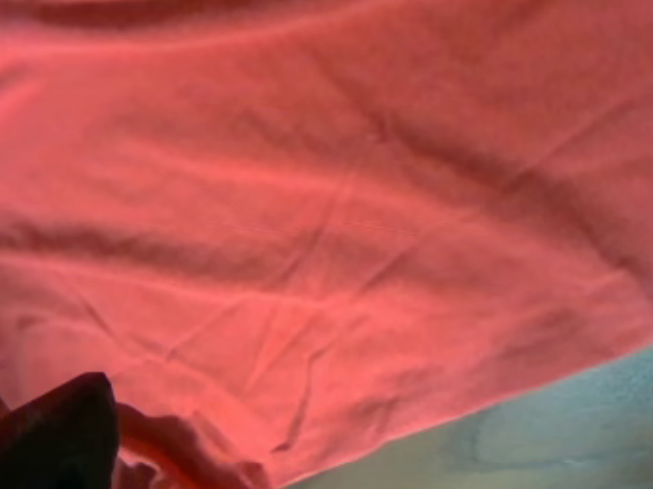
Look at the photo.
**What is the projected distance from the fingertips to the red cloth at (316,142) along the approach direction? Reply in plain English.**
The gripper's remaining advance to be level with the red cloth is 5 inches.

**To grab the red cloth, do I steer left or right? Reply in plain English.**
With the gripper as reference, the red cloth sits to the left.

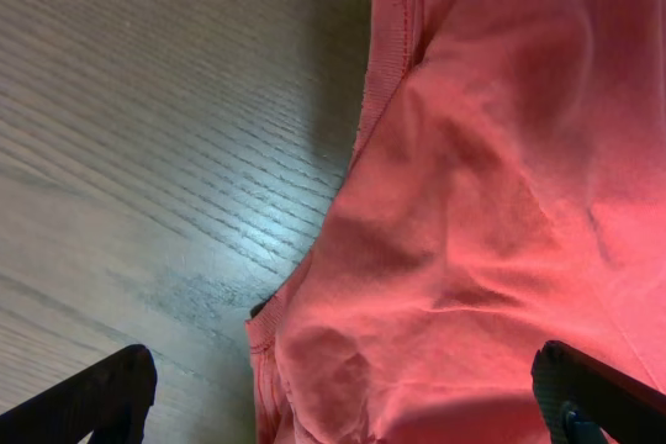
**What is the projected distance from the fingertips to the red cloth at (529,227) along the approach direction? Reply in plain English.**
The gripper's remaining advance to be level with the red cloth is 3 inches.

**To grab the red cloth, do I steer left or right? Reply in plain English.**
With the gripper as reference, the red cloth sits to the right.

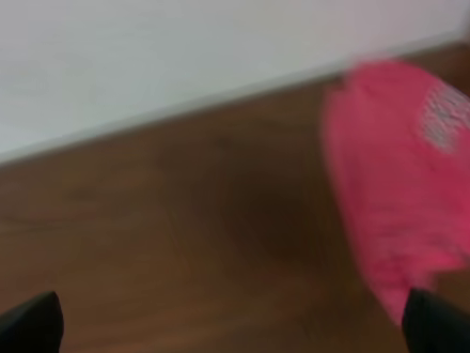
**What is the projected distance from the fingertips to the red cloth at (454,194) along the approach direction? Reply in plain English.**
The gripper's remaining advance to be level with the red cloth is 13 inches.

**To grab the red cloth, do I steer left or right? Reply in plain English.**
With the gripper as reference, the red cloth sits to the right.

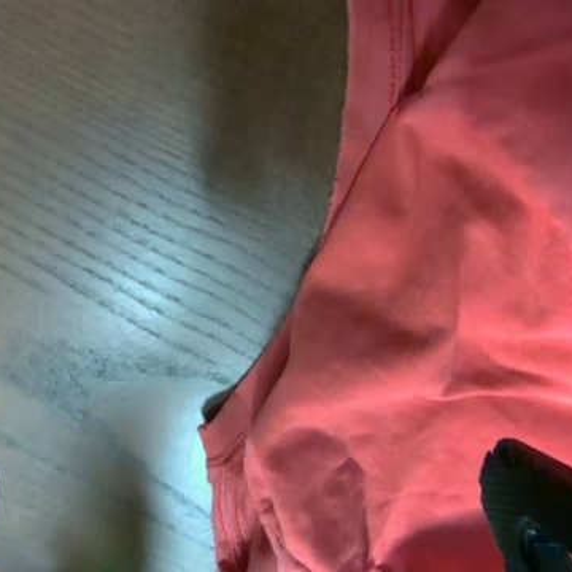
**What is the projected distance from the fingertips to the red cloth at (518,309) along the approach direction? Reply in plain English.**
The gripper's remaining advance to be level with the red cloth is 3 inches.

**To grab the red cloth, do I steer left or right? Reply in plain English.**
With the gripper as reference, the red cloth sits to the right.

